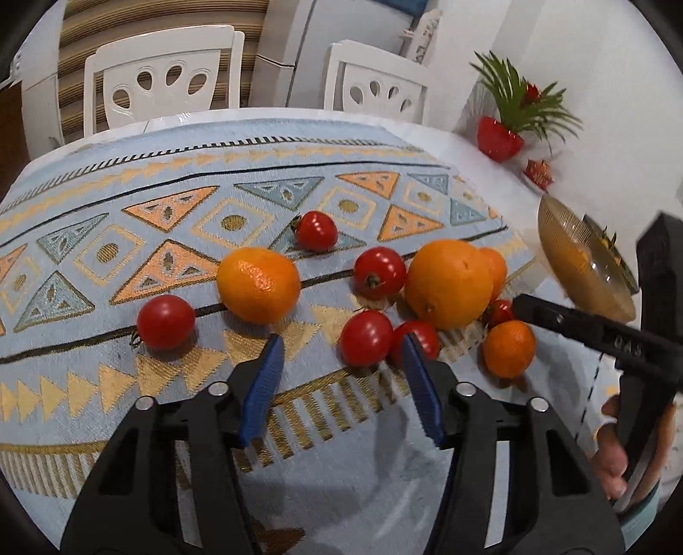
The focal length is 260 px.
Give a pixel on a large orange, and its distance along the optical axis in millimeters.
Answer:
(448, 284), 137 millimeters

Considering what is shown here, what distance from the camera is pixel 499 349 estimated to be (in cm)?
14.3

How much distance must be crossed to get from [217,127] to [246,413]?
36.0 cm

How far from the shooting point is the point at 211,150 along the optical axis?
0.745 feet

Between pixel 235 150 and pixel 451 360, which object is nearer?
pixel 451 360

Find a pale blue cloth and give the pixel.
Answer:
(107, 376)

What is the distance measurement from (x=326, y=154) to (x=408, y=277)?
0.616ft

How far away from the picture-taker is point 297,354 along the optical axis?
0.440 feet

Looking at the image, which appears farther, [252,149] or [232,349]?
[252,149]

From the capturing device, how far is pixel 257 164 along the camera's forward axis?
230 millimetres

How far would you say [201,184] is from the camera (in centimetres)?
19.1

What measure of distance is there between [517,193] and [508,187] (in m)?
0.029

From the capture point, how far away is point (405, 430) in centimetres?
12.0

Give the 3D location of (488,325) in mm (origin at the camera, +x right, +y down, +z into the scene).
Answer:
(115, 40, 181)

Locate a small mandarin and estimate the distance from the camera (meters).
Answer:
[509,349], 0.139 meters

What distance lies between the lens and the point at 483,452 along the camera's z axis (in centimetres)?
4.7

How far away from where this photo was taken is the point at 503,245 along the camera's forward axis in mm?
275

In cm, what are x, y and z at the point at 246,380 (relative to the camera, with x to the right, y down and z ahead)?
(-3.3, 3.7, 8.1)

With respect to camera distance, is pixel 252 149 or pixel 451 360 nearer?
pixel 451 360

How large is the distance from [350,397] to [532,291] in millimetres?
237
